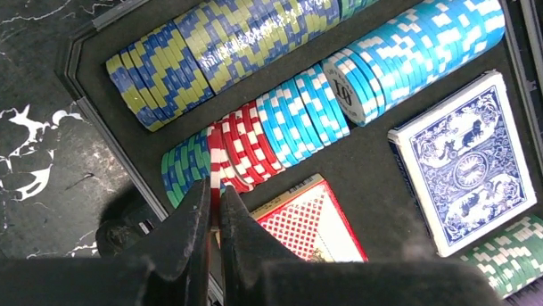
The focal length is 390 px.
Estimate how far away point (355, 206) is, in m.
0.213
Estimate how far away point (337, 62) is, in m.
0.186
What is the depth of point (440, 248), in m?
0.225
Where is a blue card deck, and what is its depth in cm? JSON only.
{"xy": [456, 147], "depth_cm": 20.6}
